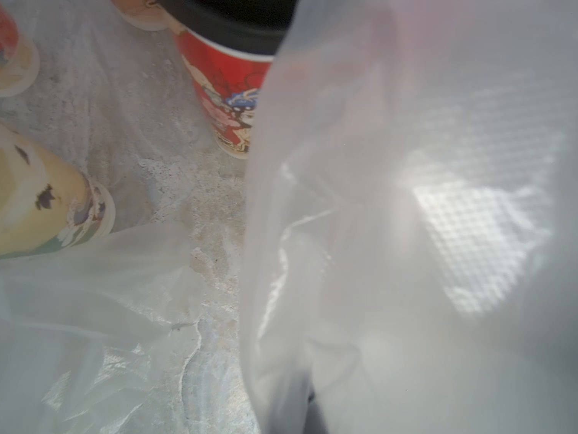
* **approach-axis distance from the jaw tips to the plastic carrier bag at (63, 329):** 9.1 centimeters
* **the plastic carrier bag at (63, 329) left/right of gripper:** left
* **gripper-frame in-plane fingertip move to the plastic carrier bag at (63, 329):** 19.1 centimeters left, 7.0 centimeters down
